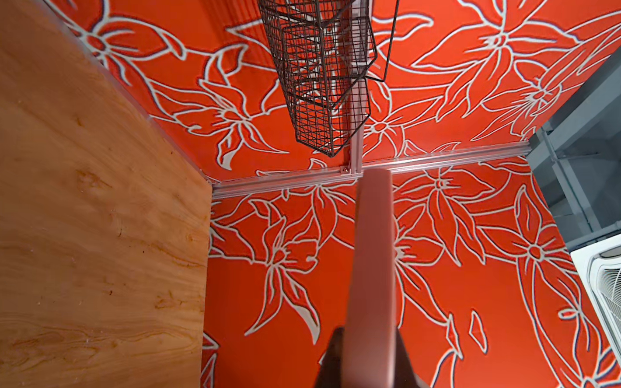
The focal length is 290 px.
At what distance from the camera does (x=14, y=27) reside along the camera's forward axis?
0.359m

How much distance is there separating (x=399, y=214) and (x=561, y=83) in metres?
0.494

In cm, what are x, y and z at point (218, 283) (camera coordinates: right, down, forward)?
(-22.3, 20.9, 81.5)

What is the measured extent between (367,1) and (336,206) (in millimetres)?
542

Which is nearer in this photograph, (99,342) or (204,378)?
(99,342)

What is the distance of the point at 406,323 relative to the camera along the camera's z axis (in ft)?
2.333

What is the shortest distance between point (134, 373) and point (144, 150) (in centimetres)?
32.0

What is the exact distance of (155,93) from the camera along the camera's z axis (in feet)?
1.864

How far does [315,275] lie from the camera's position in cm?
78.7

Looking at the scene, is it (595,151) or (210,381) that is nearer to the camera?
(210,381)

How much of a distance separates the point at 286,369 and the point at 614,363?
30.23 inches

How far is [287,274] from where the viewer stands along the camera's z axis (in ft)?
2.622

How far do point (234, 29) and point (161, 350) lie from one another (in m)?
0.500

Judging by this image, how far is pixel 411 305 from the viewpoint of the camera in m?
0.724

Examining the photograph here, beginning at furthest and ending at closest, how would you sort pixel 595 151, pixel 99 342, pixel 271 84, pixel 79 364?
pixel 595 151 > pixel 271 84 > pixel 99 342 > pixel 79 364

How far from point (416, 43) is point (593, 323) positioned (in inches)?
30.19

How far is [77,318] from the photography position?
0.404 metres

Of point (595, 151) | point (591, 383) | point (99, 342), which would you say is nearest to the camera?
point (99, 342)

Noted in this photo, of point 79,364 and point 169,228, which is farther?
point 169,228

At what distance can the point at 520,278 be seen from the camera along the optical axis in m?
0.701

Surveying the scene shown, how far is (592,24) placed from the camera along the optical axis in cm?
44.5

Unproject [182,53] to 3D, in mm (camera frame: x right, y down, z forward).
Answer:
(-199, -211, 497)

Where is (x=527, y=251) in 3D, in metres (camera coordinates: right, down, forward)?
(0.588, 0.148, 0.721)
